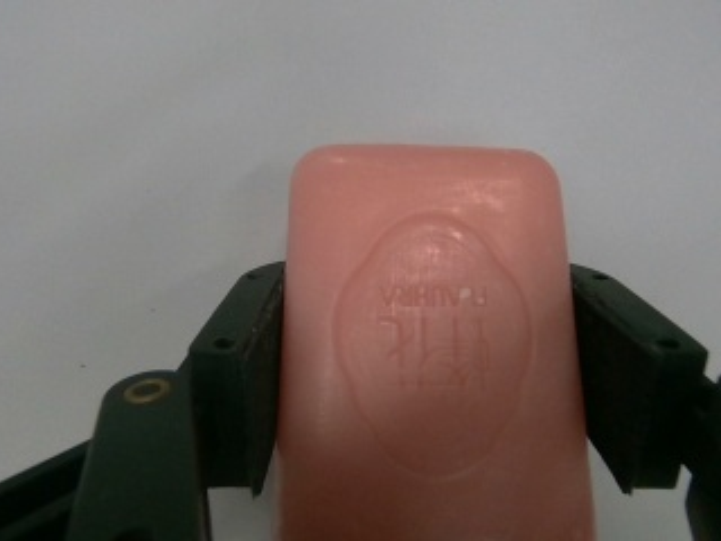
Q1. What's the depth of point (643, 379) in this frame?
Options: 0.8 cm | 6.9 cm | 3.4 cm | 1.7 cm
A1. 6.9 cm

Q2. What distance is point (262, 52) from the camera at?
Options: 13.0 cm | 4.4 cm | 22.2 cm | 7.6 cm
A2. 13.0 cm

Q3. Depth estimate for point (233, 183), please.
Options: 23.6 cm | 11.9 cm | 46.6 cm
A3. 11.9 cm

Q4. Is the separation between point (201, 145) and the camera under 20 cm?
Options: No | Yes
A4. Yes

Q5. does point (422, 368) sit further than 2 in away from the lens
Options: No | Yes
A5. Yes

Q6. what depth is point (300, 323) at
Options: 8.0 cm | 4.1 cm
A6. 8.0 cm

